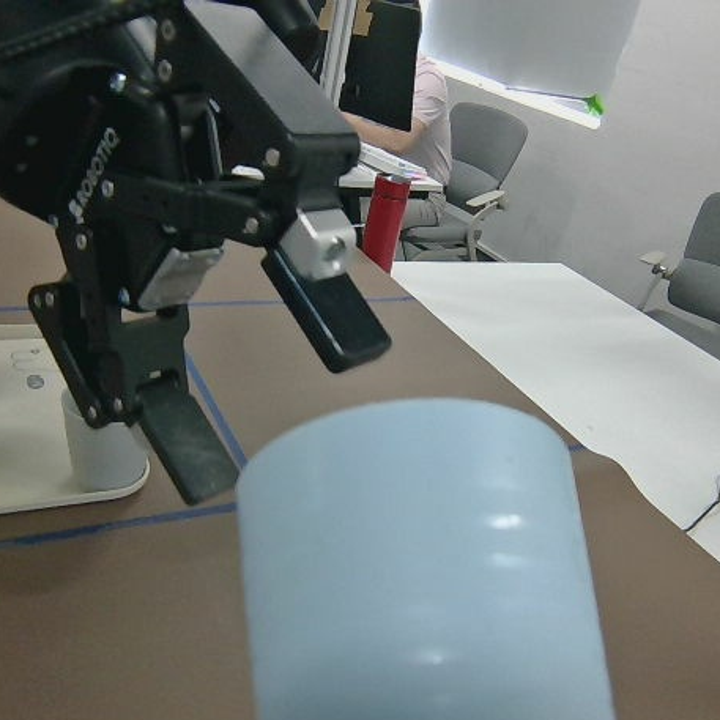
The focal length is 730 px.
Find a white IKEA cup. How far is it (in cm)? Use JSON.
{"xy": [421, 591], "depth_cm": 11.6}
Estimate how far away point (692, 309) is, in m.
2.534
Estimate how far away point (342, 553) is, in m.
0.121
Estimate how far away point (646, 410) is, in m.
1.201
